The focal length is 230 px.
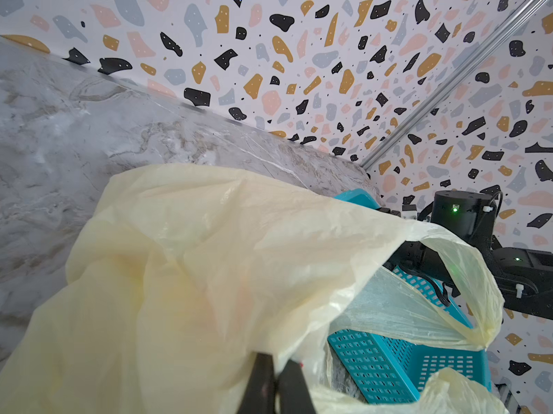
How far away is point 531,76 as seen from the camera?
2.008ft

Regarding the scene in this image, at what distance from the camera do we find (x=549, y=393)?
53.2 centimetres

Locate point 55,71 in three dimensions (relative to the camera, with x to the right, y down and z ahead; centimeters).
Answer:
(-32.8, -18.8, 35.9)

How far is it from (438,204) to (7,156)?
52.4cm

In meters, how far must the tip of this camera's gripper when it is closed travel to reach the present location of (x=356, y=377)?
0.315

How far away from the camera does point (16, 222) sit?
0.758ft

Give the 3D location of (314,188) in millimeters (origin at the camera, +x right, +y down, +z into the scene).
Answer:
(95, -41, 589)

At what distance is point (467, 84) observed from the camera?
71.0cm

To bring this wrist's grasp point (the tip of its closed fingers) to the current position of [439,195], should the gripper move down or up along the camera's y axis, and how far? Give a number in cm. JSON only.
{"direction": "up", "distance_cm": 7.0}

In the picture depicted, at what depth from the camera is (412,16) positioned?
54.5 cm

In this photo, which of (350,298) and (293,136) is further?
(293,136)

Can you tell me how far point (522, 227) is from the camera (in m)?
0.601

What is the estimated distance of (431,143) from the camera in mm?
774

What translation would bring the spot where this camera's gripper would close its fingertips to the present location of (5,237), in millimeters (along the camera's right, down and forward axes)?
(-255, -29, 128)

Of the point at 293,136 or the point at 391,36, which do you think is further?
the point at 293,136

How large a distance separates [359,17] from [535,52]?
50.2 cm

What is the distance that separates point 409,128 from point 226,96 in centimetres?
64.1

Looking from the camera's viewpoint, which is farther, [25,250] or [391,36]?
[391,36]

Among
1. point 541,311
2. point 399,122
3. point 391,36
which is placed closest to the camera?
point 541,311

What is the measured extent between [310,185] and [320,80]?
0.816ft

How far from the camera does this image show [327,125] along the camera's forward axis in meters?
0.724

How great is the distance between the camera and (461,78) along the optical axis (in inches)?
27.98

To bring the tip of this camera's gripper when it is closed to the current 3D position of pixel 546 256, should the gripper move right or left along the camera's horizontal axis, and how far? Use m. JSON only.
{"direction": "right", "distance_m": 0.334}

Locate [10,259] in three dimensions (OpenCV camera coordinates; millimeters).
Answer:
(-243, 44, 213)

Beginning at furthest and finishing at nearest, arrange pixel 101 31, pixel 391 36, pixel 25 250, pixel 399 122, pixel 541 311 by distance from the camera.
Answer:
pixel 399 122, pixel 391 36, pixel 101 31, pixel 541 311, pixel 25 250

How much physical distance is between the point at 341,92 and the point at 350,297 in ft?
2.132

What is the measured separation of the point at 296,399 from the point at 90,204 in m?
0.315
